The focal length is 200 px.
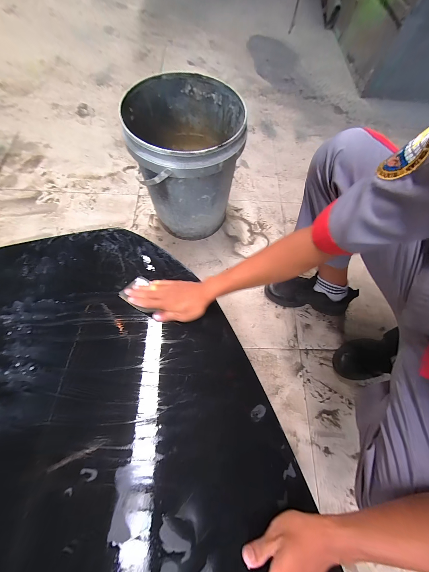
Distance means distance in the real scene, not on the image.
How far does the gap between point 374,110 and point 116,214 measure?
1.512 metres

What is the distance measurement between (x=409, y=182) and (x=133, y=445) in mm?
512

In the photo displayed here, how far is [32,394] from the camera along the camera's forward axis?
0.354 metres

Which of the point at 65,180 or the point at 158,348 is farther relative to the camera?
the point at 65,180

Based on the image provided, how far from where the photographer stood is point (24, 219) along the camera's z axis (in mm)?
782

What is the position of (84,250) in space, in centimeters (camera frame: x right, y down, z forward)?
(-32.5, -8.8, 50.7)

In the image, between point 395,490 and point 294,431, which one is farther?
point 294,431

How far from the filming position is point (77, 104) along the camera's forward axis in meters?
1.042

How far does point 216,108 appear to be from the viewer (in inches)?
23.38

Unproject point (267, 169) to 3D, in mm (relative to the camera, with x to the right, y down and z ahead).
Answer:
(249, -540, 945)

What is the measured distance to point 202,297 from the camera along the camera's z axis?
408 millimetres

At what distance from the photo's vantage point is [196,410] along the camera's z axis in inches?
14.34

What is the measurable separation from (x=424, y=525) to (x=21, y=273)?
2.636 feet

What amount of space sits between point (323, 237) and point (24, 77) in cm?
179.5

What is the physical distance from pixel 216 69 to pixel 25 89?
1077 millimetres

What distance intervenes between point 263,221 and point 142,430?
2.573ft

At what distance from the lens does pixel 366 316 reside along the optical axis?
712 mm

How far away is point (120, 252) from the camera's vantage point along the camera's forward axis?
51.4 cm

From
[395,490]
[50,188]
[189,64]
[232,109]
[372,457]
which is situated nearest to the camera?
[395,490]

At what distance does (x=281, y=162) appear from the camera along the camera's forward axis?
96.9cm

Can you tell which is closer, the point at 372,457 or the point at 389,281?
the point at 372,457

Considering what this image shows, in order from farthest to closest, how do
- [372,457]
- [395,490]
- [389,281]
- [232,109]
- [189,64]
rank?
[189,64] → [232,109] → [389,281] → [372,457] → [395,490]

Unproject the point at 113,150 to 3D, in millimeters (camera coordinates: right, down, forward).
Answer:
(-466, -623, 934)
